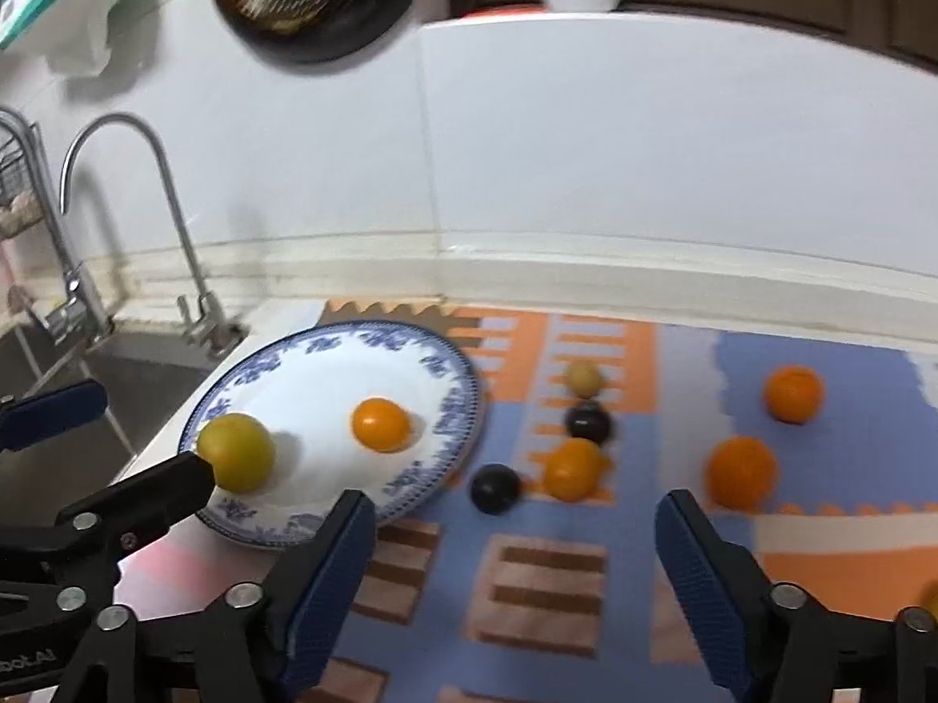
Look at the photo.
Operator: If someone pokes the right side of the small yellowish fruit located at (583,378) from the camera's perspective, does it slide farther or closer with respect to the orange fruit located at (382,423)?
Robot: closer
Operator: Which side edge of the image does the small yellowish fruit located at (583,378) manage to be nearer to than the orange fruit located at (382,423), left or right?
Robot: right
